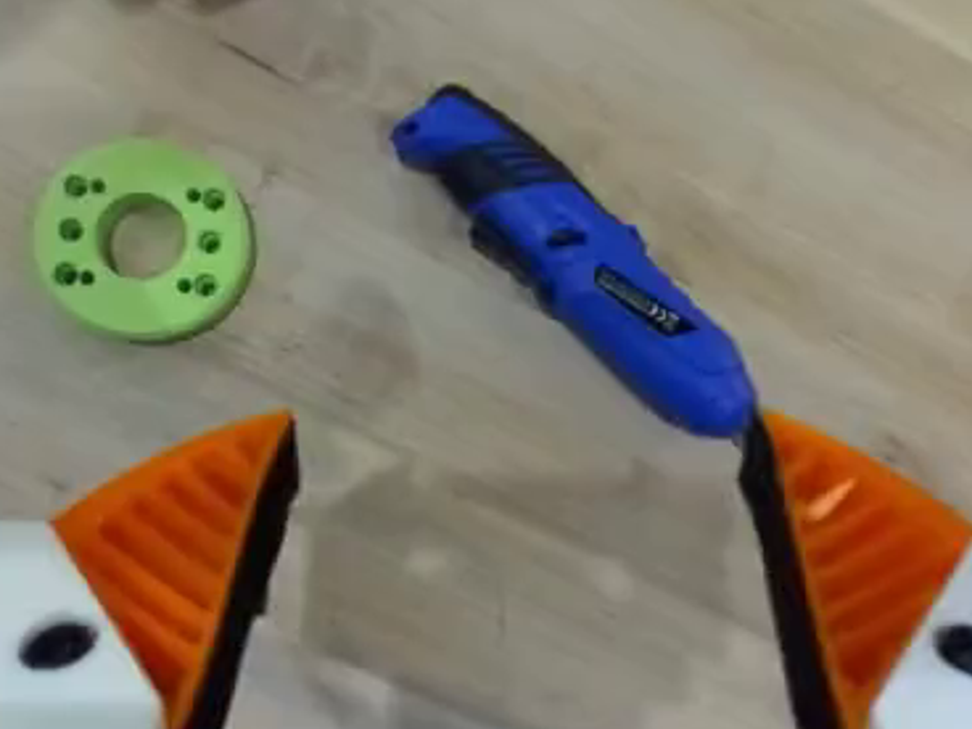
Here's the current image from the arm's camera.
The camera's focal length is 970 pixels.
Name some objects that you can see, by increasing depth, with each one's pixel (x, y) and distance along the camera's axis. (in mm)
1. green plastic ring: [75, 217]; 410 mm
2. blue utility knife: [526, 209]; 422 mm

